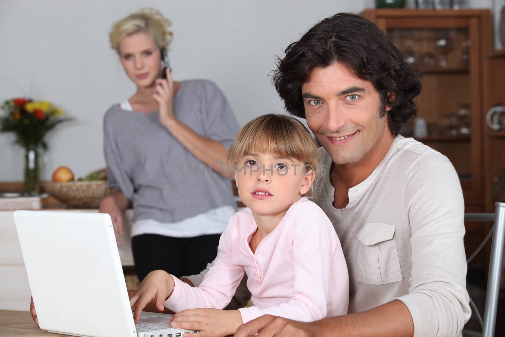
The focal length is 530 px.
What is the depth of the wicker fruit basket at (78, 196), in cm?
251.2
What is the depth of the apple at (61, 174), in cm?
252.5
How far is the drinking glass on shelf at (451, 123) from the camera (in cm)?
356.1
